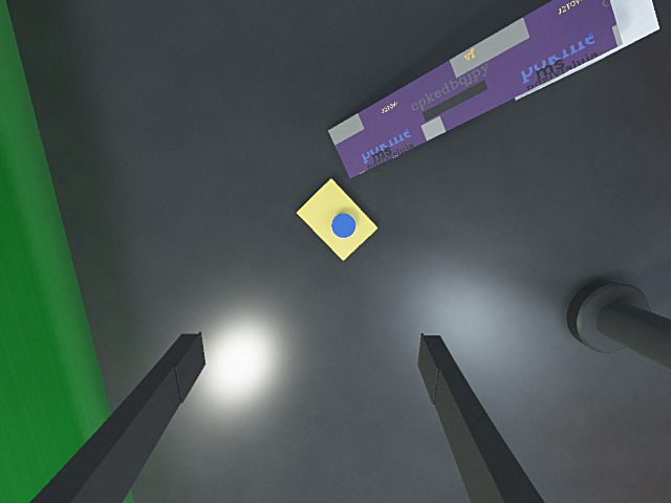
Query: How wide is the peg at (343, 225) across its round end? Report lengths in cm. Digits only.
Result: 2.8
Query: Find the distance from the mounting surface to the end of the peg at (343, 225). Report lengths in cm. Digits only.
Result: 0.9
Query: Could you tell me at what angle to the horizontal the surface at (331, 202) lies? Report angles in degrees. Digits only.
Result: 0
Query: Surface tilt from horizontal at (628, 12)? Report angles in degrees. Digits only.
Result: 0
